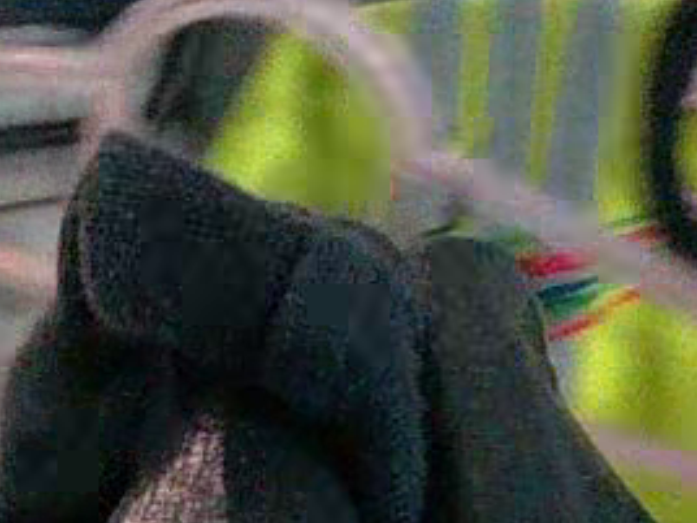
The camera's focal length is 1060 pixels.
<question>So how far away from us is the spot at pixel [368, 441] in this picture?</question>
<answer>Roughly 2.6 inches from the viewpoint.</answer>
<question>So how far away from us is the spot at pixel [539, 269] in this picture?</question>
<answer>Roughly 15.6 inches from the viewpoint.</answer>
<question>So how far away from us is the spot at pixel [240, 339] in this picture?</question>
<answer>Roughly 2.6 inches from the viewpoint.</answer>
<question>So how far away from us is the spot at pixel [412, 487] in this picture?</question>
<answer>Roughly 2.6 inches from the viewpoint.</answer>
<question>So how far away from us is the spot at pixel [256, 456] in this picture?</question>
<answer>Roughly 2.5 inches from the viewpoint.</answer>
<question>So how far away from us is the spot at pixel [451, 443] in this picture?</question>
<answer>Roughly 2.7 inches from the viewpoint.</answer>
